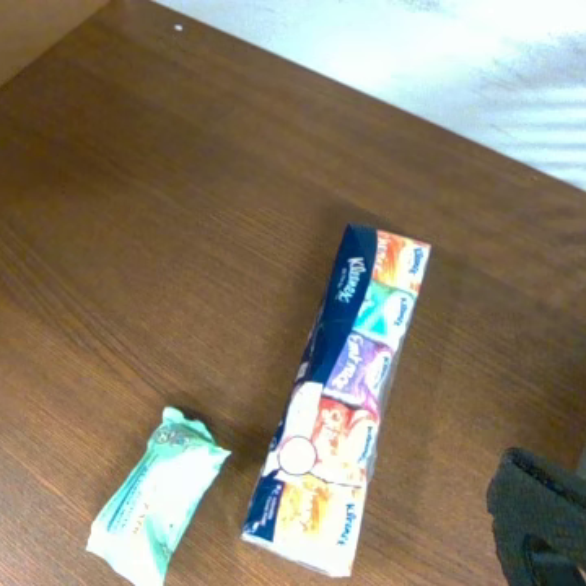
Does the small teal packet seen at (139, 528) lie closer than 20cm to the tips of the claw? No
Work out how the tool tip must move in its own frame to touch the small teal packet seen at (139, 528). 6.5cm left, then 22.8cm down, then 18.1cm forward
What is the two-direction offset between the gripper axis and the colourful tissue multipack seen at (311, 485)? 5.2cm right, then 20.1cm down
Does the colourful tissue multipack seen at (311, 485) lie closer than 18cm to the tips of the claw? No
